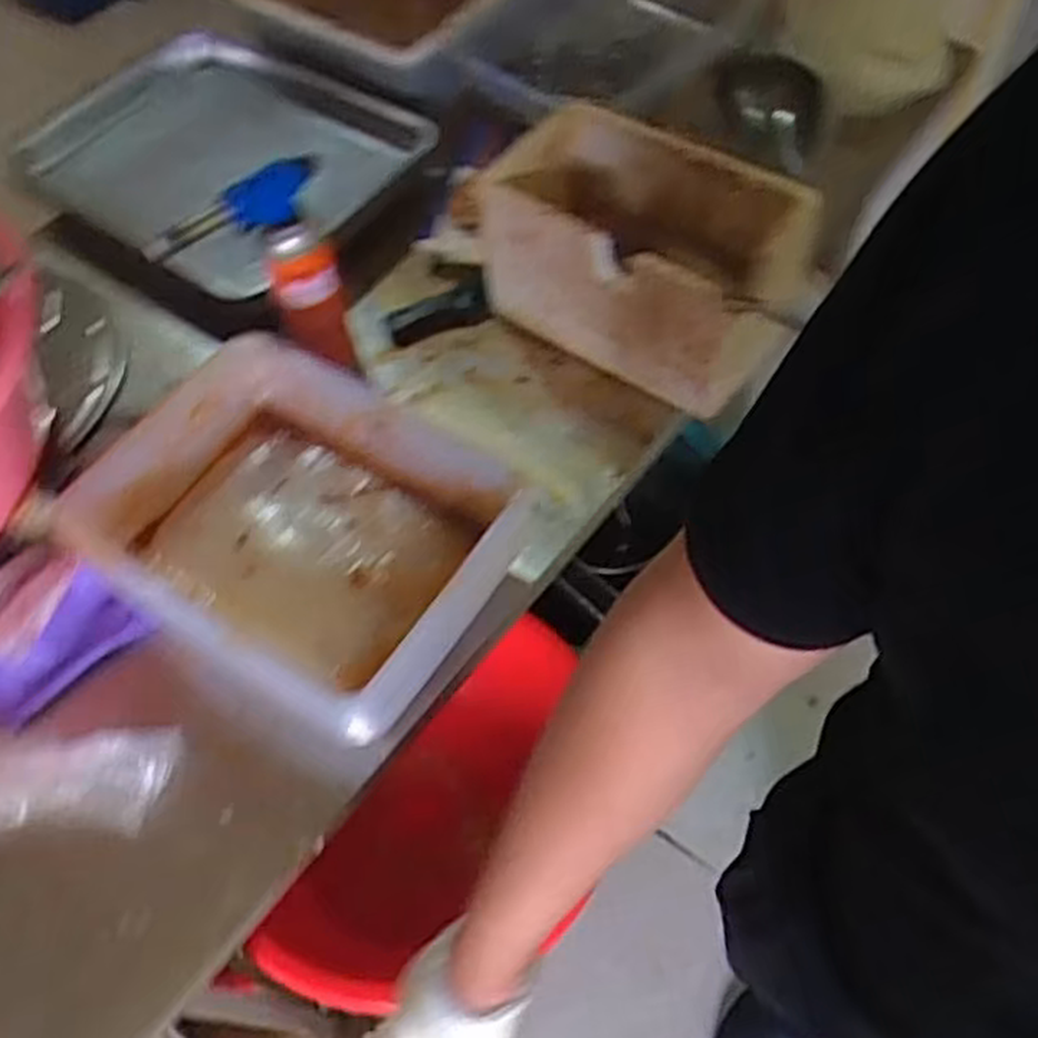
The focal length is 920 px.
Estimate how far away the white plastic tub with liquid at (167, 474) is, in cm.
78.3
